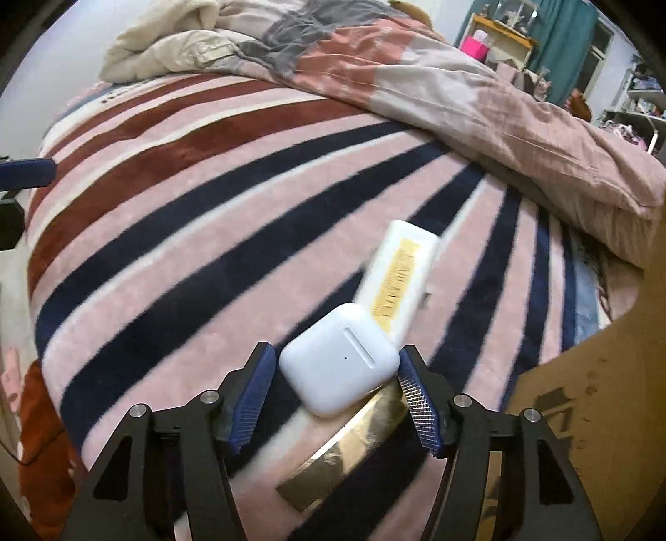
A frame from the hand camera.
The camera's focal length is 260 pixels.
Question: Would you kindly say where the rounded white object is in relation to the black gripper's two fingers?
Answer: Between the two fingers

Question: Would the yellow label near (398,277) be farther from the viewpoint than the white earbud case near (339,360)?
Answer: yes

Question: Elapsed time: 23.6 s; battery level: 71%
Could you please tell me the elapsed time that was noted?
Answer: 23.6 s

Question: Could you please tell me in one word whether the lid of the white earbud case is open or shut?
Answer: Shut

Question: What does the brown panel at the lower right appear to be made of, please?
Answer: Cardboard

